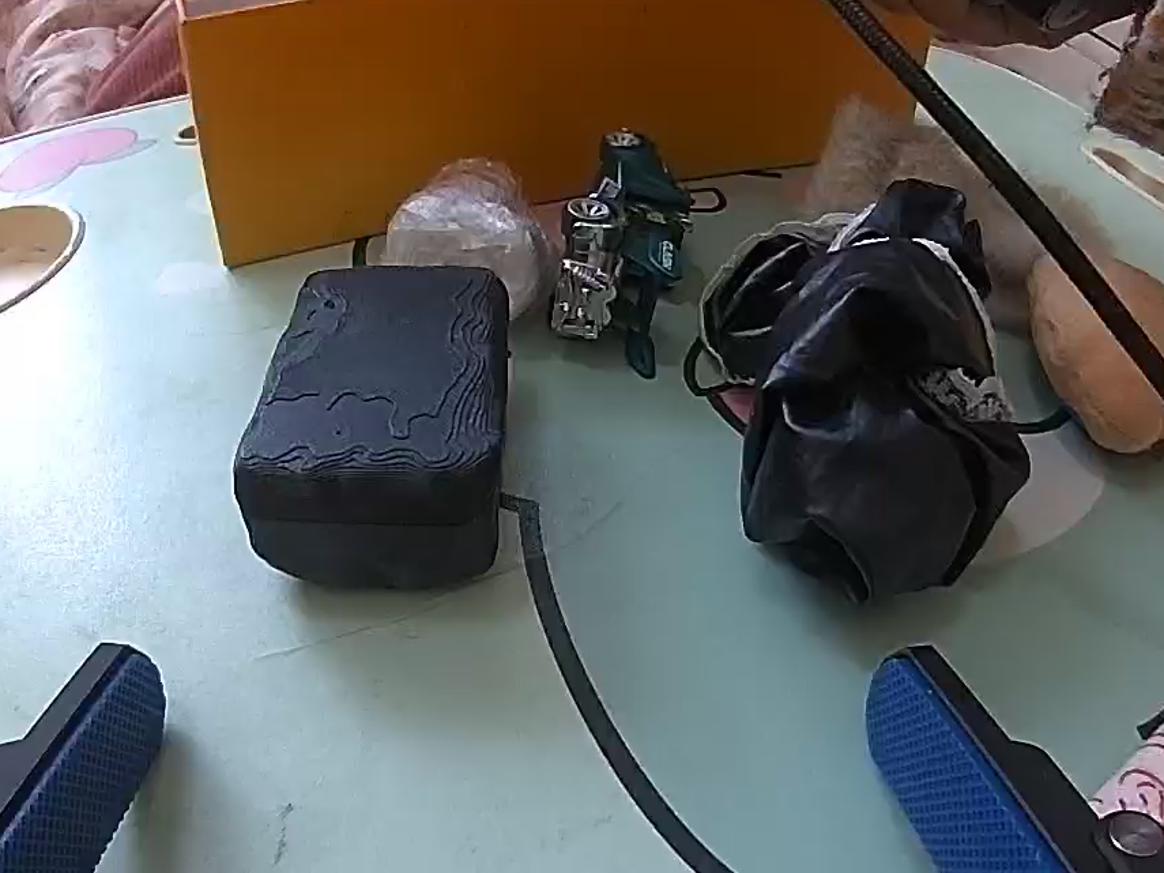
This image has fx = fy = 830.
If the green toy car is dragged toward the tan plush, which side of the green toy car trails, left or right?

left

For an observer opposite the camera and looking at it, does the green toy car appear to the right of the tan plush?

yes

A card covers exactly one half of the image, left or right. Which half must it be if the black case at column 379, row 431 is hidden?

left

